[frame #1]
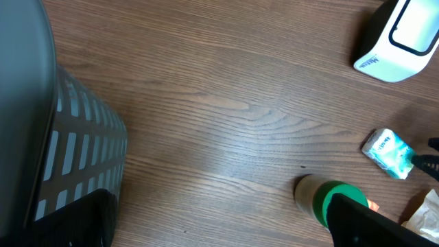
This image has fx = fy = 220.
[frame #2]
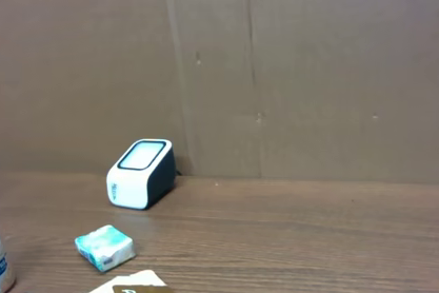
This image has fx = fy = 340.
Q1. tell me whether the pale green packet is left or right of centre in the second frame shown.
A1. left

